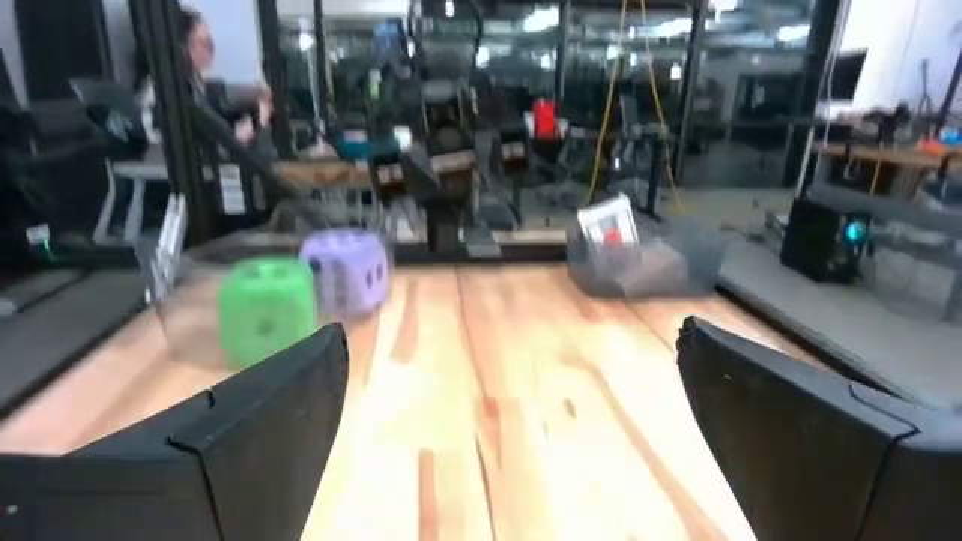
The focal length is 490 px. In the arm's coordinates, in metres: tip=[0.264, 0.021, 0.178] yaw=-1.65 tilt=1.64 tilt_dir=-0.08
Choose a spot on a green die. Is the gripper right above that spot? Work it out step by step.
Green die: pixel (268, 301)
Going straight down, the gripper lands: below the picture
Offset right in the picture ≈ -0.204 m
Offset up in the picture ≈ 0.314 m
Picture right, in the arm's axes = (cos(yaw), sin(yaw)) = (cos(-1.65), sin(-1.65)) = (-0.079, -0.997)
Picture up, in the arm's axes = (-sin(yaw), cos(yaw)) = (0.997, -0.079)
Move = offset right × picture right + offset up × picture up = -0.204 × (-0.079, -0.997) + 0.314 × (0.997, -0.079) = (0.329, 0.179) m
Goal = tip + move = (0.264, 0.021) + (0.329, 0.179) = (0.593, 0.200) m
Distance to move = √(0.329² + 0.179²) = 0.375 m
Lined up (within 0.02 m)? 0.375 ≥ 0.02, so no
